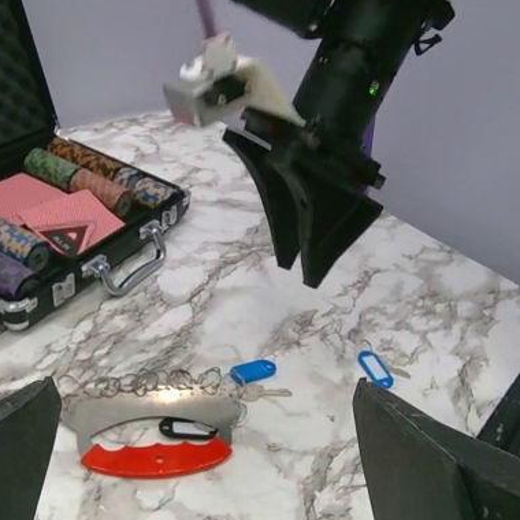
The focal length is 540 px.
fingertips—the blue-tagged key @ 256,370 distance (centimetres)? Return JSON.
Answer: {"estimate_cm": 36.3}
